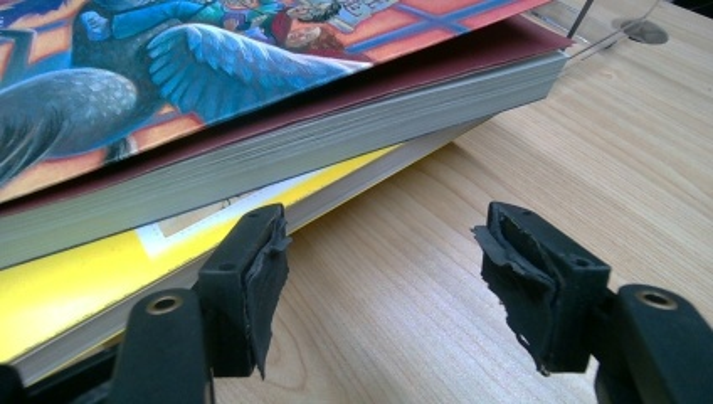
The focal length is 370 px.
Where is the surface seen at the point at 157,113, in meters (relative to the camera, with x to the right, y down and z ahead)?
(-0.054, -0.024, 0.100)

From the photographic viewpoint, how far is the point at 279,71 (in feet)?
0.36

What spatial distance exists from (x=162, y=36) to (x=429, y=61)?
9.6cm

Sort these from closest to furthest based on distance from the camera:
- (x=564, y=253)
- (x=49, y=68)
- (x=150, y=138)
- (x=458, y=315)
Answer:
(x=564, y=253) < (x=150, y=138) < (x=49, y=68) < (x=458, y=315)

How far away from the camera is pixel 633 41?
1.013 ft

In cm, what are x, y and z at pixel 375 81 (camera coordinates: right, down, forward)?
(0.6, -3.9, 11.8)

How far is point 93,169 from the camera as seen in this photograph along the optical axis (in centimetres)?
8.7

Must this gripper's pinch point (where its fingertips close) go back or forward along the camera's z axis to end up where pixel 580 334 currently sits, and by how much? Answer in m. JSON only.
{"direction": "back", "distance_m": 0.041}

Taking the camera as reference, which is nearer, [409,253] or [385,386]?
[385,386]

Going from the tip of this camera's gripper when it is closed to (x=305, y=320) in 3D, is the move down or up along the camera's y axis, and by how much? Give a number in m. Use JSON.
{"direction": "down", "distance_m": 0.041}

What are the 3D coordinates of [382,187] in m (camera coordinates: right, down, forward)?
(0.014, -0.007, 0.192)

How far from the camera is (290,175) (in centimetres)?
11.9

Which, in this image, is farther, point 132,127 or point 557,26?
point 557,26

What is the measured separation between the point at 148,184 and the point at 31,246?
0.03 metres

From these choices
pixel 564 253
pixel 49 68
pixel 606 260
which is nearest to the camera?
pixel 564 253

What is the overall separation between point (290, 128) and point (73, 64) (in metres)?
0.08

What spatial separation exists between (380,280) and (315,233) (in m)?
0.04

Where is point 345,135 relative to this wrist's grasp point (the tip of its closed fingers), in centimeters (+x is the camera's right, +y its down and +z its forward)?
(-1.2, -2.8, 0.7)

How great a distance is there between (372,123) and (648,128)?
0.726ft

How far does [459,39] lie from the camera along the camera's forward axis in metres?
0.14

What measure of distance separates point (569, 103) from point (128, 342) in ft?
0.92

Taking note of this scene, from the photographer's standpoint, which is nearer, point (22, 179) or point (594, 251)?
point (22, 179)

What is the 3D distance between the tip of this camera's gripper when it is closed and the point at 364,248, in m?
0.06

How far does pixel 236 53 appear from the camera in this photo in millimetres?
120

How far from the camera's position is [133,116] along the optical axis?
0.326ft

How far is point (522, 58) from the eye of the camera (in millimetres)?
133

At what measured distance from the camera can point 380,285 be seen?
6.25 inches
